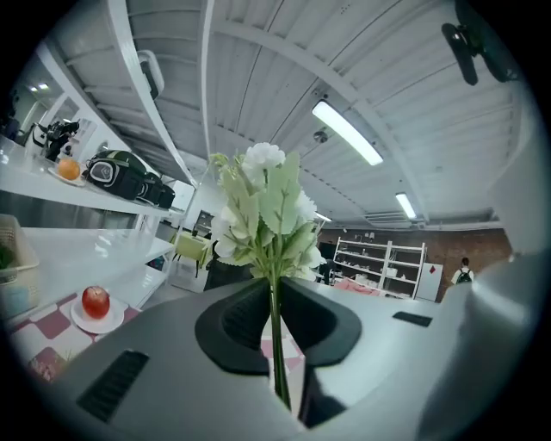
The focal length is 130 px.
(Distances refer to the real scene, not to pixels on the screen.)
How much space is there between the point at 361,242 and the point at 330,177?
2.686 m

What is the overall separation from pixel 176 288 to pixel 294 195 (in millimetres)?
2252

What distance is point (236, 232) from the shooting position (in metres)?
0.108

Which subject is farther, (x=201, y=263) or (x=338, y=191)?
(x=338, y=191)

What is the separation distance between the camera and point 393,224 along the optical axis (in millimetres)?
3208

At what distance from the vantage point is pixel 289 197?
10.5 cm

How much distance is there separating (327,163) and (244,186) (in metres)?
2.820

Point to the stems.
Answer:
(276, 345)

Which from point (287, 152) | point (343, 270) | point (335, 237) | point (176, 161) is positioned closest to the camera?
point (176, 161)

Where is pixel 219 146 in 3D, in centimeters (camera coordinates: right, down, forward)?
(-137.1, -176.9, 298.0)

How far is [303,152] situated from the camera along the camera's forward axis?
7.943 ft

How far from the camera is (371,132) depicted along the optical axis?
1.390m

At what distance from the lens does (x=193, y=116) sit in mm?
850

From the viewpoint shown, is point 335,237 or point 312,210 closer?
point 312,210

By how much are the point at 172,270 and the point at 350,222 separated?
5532 millimetres

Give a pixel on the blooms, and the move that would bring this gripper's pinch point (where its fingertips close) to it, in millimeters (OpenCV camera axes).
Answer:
(263, 202), offset (-16, -63, -8)

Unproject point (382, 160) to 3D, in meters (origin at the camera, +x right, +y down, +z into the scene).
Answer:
(1.499, -0.751, 1.385)

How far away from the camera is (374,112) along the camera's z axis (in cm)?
106.7

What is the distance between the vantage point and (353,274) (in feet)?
12.484
